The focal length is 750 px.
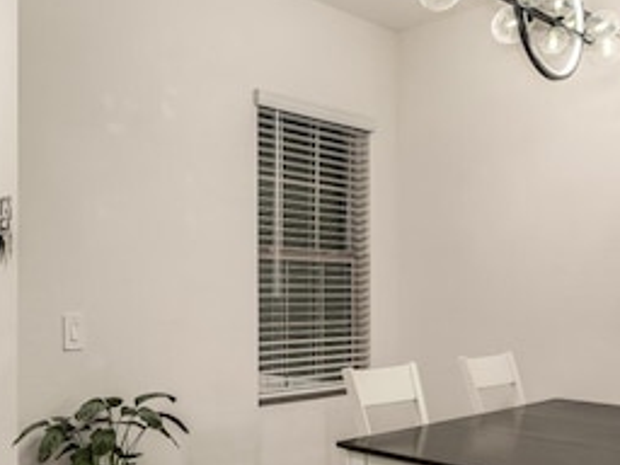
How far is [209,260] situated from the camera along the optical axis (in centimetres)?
329

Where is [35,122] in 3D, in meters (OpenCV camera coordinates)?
(-1.00, -0.41, 2.65)

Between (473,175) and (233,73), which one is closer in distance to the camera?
(233,73)

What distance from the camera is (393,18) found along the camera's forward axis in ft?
14.3

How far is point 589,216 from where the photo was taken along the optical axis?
3.81 m

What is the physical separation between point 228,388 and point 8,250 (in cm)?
121

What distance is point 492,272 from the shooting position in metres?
4.10

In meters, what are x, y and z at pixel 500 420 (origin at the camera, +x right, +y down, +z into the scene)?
(0.68, 0.70, 2.94)

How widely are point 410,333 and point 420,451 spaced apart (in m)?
2.07

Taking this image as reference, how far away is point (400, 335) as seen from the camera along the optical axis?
4415 mm

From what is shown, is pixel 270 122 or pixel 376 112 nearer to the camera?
pixel 270 122

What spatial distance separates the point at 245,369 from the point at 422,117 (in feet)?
6.03

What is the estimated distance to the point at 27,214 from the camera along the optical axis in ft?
8.54

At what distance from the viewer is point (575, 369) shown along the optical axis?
12.4ft

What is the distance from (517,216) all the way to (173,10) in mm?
1981

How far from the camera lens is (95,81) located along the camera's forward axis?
9.41ft

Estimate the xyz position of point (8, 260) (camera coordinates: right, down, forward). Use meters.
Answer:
(-1.10, 0.10, 2.60)

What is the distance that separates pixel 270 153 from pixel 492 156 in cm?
119

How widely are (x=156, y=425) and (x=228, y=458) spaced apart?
0.75m

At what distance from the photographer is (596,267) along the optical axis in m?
3.77

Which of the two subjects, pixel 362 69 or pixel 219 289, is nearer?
pixel 219 289
